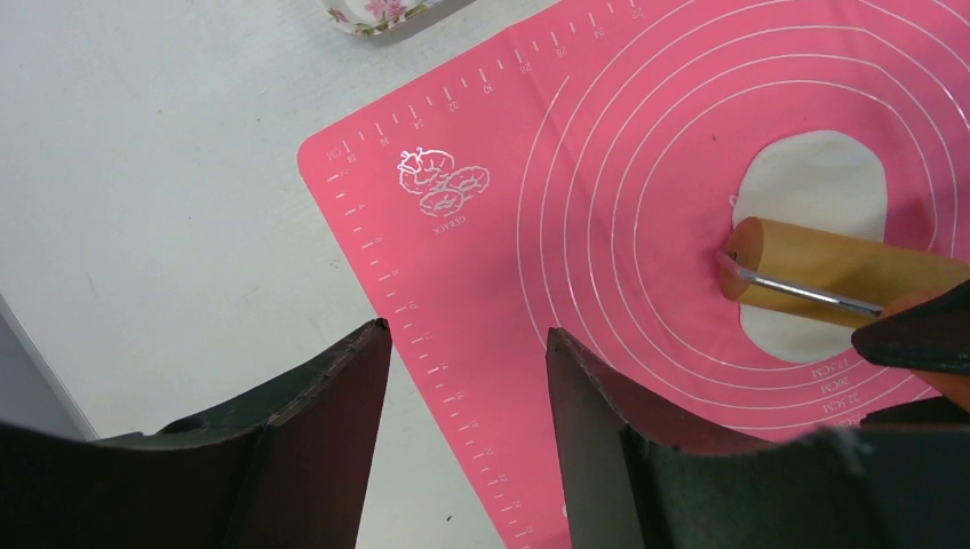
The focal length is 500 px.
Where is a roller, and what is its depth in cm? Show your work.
Position in the image: (867, 271)
Edge pixels: (834, 322), (852, 237)
Span in pixels = sqrt((852 - 834)^2 + (322 - 237)^2) = 87 px
Physical span: about 3.7 cm
Depth = focal length * physical span / span in pixels = 500 * 3.7 / 87 = 21.3 cm
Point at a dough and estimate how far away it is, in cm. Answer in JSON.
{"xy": [813, 183], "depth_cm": 24.1}
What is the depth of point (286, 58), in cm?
24.6
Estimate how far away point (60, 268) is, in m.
0.278
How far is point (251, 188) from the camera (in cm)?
26.1
